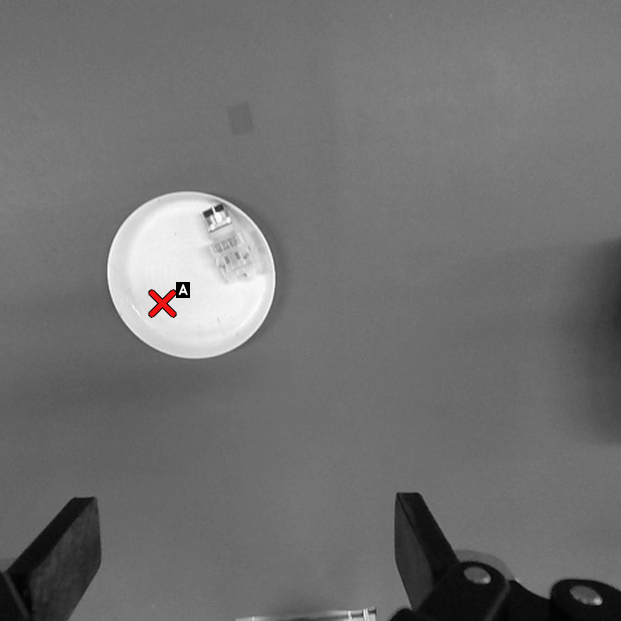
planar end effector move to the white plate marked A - Left by 128 mm, up by 41 mm.
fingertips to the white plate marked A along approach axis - 416 mm.
